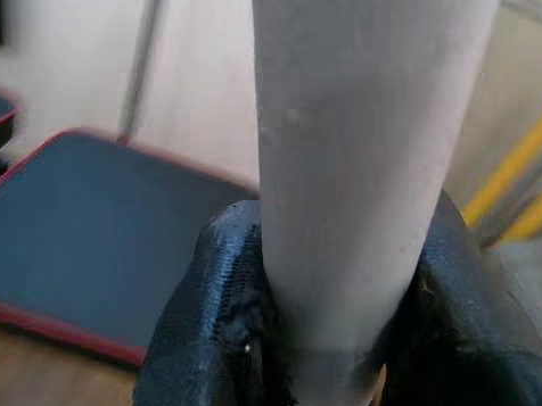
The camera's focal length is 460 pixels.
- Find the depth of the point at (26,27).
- 79.6 cm
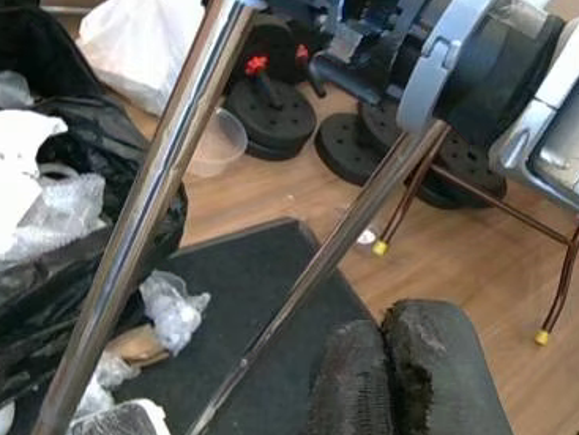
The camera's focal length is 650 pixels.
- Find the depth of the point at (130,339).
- 90.5 cm
